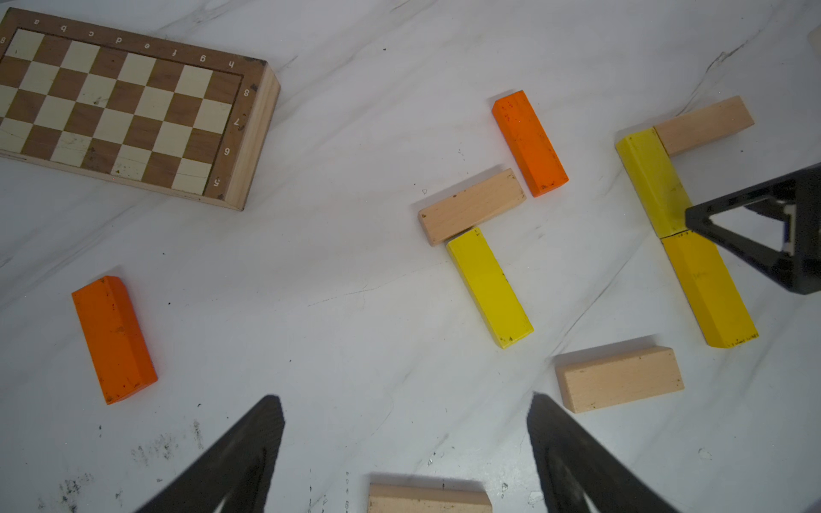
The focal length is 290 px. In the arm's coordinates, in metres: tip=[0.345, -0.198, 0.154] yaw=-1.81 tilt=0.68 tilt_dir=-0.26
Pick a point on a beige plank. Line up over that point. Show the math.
Beige plank: pixel (639, 375)
Spot straight below the gripper: (404, 354)
Error right in the image ≈ 0.179 m
Error up in the image ≈ -0.014 m
Image right, in the arm's axes = (cos(yaw), sin(yaw)) = (cos(-1.81), sin(-1.81)) = (-0.237, -0.972)
Image up, in the arm's axes = (-sin(yaw), cos(yaw)) = (0.972, -0.237)
Move = error right × image right + error up × image up = 0.179 × (-0.237, -0.972) + (-0.014) × (0.972, -0.237) = (-0.056, -0.171) m
Goal = tip + move = (0.345, -0.198) + (-0.056, -0.171) = (0.289, -0.369) m
Distance to move = √((-0.056)² + (-0.171)²) = 0.180 m
Lined up already (within 0.02 m)? 0.180 ≥ 0.02, so no
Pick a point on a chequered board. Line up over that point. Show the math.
Chequered board: pixel (101, 109)
Spot straight below the gripper: (404, 354)
Error right in the image ≈ -0.250 m
Error up in the image ≈ 0.185 m
Image right, in the arm's axes = (cos(yaw), sin(yaw)) = (cos(-1.81), sin(-1.81)) = (-0.237, -0.972)
Image up, in the arm's axes = (-sin(yaw), cos(yaw)) = (0.972, -0.237)
Move = error right × image right + error up × image up = -0.250 × (-0.237, -0.972) + 0.185 × (0.972, -0.237) = (0.239, 0.199) m
Goal = tip + move = (0.345, -0.198) + (0.239, 0.199) = (0.584, 0.001) m
Distance to move = √(0.239² + 0.199²) = 0.311 m
Lined up already (within 0.02 m)? 0.311 ≥ 0.02, so no
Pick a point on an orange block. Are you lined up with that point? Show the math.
Orange block: pixel (118, 349)
Spot straight below the gripper: (404, 354)
Error right in the image ≈ -0.219 m
Error up in the image ≈ 0.006 m
Image right, in the arm's axes = (cos(yaw), sin(yaw)) = (cos(-1.81), sin(-1.81)) = (-0.237, -0.972)
Image up, in the arm's axes = (-sin(yaw), cos(yaw)) = (0.972, -0.237)
Move = error right × image right + error up × image up = -0.219 × (-0.237, -0.972) + 0.006 × (0.972, -0.237) = (0.058, 0.211) m
Goal = tip + move = (0.345, -0.198) + (0.058, 0.211) = (0.403, 0.013) m
Distance to move = √(0.058² + 0.211²) = 0.219 m
Lined up (within 0.02 m)? 0.219 ≥ 0.02, so no
